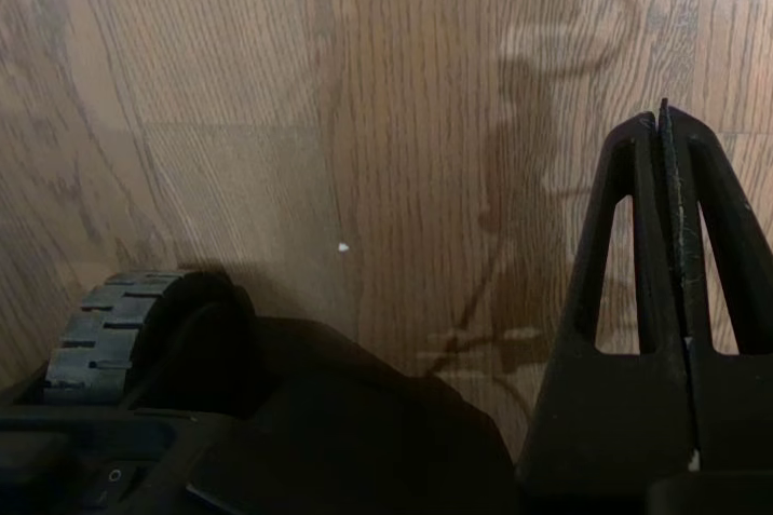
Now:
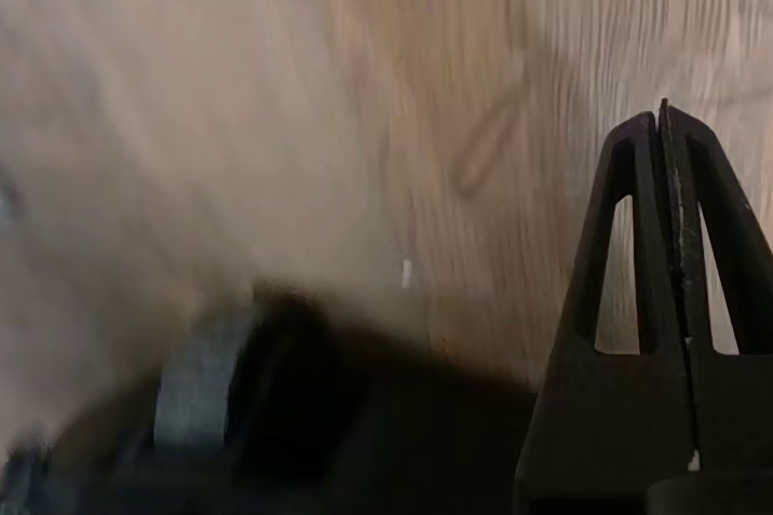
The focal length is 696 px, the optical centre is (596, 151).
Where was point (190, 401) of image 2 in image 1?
[90, 355]
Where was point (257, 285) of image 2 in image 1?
[182, 266]
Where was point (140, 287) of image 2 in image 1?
[53, 270]
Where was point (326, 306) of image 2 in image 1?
[253, 288]
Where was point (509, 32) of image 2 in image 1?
out of view
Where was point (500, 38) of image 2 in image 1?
out of view
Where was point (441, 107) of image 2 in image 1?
[395, 51]
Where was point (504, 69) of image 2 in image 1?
[457, 11]
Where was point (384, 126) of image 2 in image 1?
[339, 72]
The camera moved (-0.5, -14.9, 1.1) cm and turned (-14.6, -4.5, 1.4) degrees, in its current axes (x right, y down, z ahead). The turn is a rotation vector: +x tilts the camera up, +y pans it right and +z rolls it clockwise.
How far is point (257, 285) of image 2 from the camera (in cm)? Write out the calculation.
Same point in image 1: (182, 266)
Lens distortion: small
Without the rotation = (182, 266) rotated by (14.6, 4.5, -1.4) degrees = (257, 95)
Disparity in y = 95 - 285 = -190 px
Pixels from centre = 95 - 151 = -56 px
Depth = (focal length · move down - pixels from centre · move ahead) / disparity = (696 · (-14.9) - (-56) · 1.1) / (-190) = (-10370.4 - (-61.6)) / (-190) = -10308.8 / (-190) = 54.3 cm
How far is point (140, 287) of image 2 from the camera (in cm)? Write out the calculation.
Same point in image 1: (53, 270)
Lens distortion: small
Without the rotation = (53, 270) rotated by (14.6, 4.5, -1.4) degrees = (143, 101)
Disparity in y = 101 - 287 = -186 px
Pixels from centre = 101 - 151 = -50 px
Depth = (focal length · move down - pixels from centre · move ahead) / disparity = (696 · (-14.9) - (-50) · 1.1) / (-186) = (-10370.4 - (-55)) / (-186) = -10315.4 / (-186) = 55.5 cm
